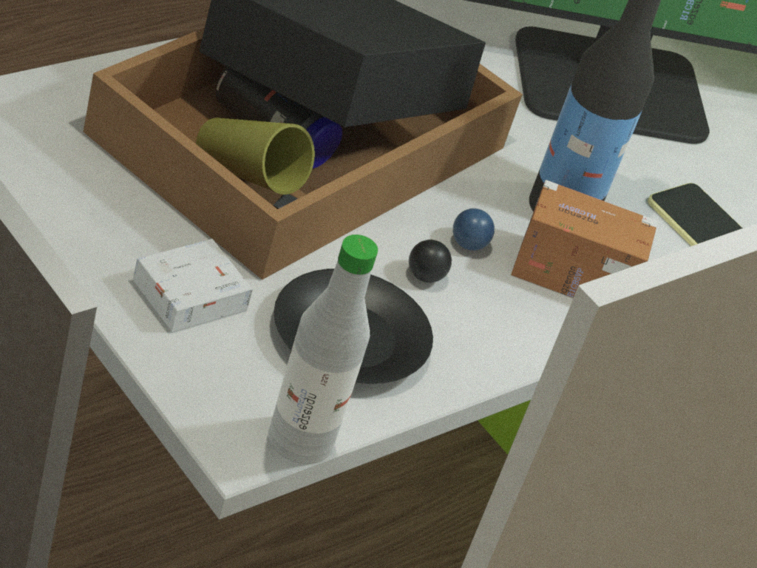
- Give me the depth of the monitor located at (673, 70). Report lengths in feet. Just the number.
= 7.4
- Depth reading at the ball located at (473, 229)? Report lengths in feet. Just the number.
= 6.3
- Let me check the distance from the monitor located at (673, 70) to the box located at (580, 240). Report lengths in feet. Just the number.
= 1.5
